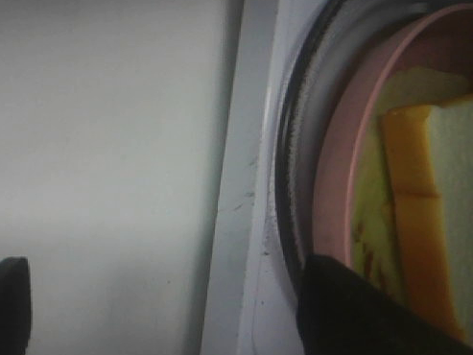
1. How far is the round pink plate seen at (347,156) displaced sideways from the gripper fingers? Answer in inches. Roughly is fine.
Right 3 in
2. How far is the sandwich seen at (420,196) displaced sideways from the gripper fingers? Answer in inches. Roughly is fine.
Right 4 in
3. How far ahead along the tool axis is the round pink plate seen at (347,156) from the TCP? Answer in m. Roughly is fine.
0.09 m
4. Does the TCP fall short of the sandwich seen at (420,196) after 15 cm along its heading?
No
